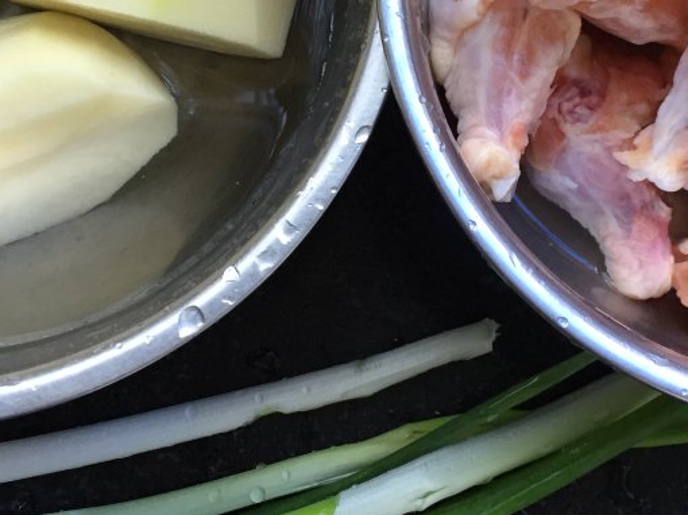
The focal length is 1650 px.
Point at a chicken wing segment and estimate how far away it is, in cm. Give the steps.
Location: (592, 166)
Edge pixels: (582, 37), (633, 295)
Span in the image = sqrt((633 - 582)^2 + (295 - 37)^2) = 263 px
Actual span ≈ 7.3 cm
Distance from the camera = focal length * actual span / span in the image = 1650 * 7.3 / 263 = 45.8 cm
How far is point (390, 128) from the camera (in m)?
0.532
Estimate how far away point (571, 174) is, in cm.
45.6
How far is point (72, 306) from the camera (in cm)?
48.5
